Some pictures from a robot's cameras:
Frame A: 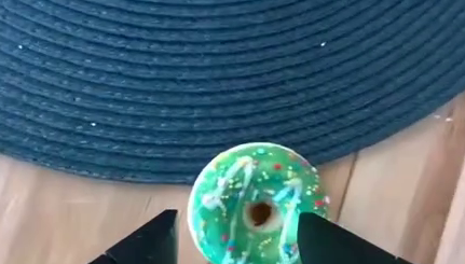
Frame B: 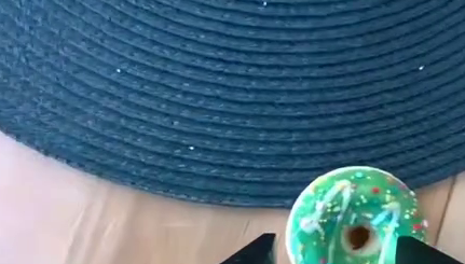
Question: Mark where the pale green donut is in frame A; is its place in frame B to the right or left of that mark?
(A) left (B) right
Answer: B

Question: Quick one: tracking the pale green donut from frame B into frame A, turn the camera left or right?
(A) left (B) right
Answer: A

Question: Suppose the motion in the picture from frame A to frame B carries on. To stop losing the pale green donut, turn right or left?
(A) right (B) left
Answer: A

